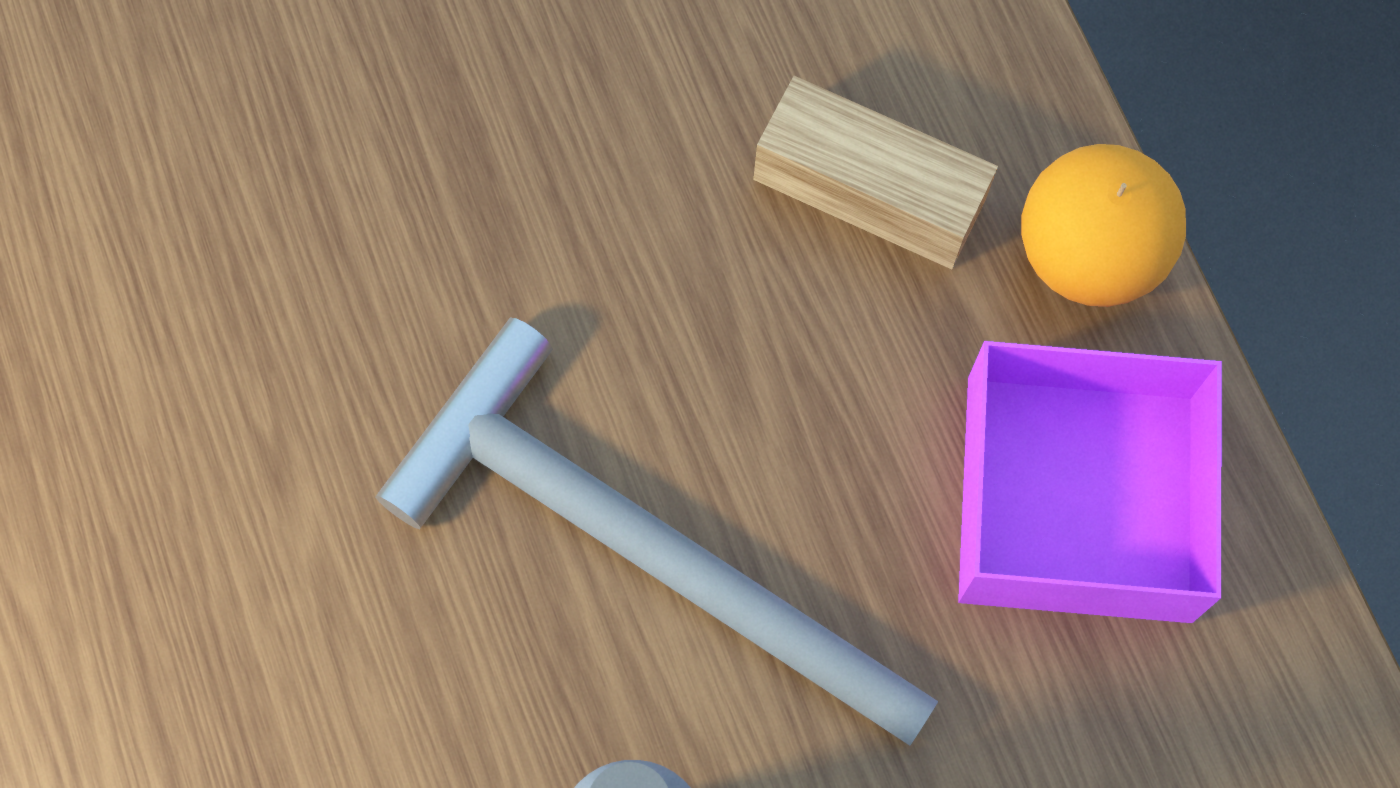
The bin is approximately 12 cm in width.
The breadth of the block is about 6 cm.
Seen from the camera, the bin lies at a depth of 100 cm.
